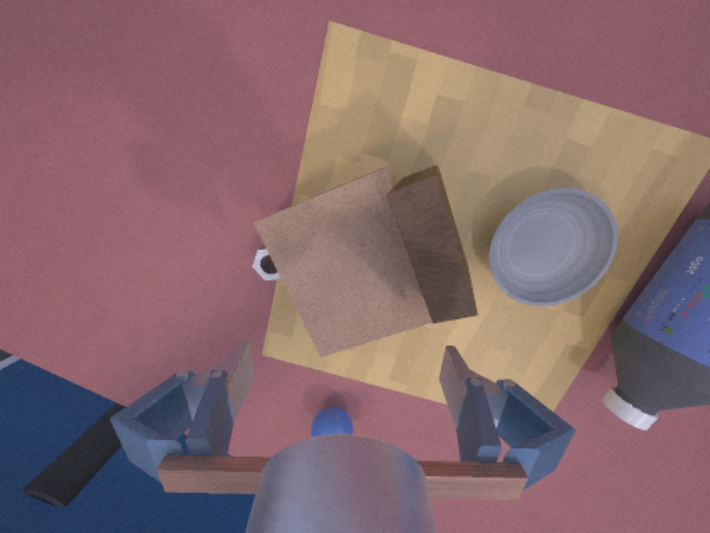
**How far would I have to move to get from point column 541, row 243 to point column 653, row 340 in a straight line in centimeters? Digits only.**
9.4

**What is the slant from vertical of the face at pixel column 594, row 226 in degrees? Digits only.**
43

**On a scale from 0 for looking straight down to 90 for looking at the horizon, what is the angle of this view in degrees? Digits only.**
19

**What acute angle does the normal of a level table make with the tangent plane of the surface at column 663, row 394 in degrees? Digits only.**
46

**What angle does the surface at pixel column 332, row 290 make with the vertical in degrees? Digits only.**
90

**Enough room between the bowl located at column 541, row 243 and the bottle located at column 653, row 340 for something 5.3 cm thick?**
nope

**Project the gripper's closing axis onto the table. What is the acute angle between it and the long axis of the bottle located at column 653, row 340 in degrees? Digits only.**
73

